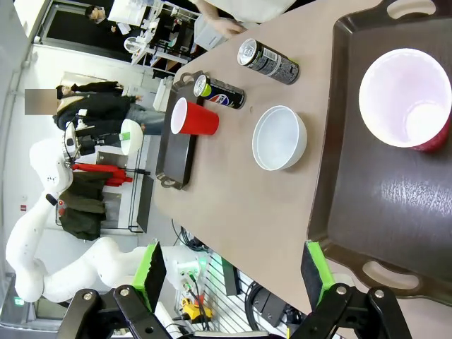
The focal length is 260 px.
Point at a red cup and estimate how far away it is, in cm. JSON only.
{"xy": [191, 119], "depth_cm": 61.1}
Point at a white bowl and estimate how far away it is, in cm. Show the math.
Position in the image: (280, 135)
Edge pixels: (279, 105), (279, 169)
Span in pixels = 169 - 105 = 64 px
Physical span ≈ 11.4 cm
Distance from the camera = focal length · physical span / span in pixels = 260 · 11.4 / 64 = 46.3 cm
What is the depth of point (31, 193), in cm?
296.9
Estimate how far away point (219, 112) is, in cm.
68.0
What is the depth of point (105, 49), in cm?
323.6
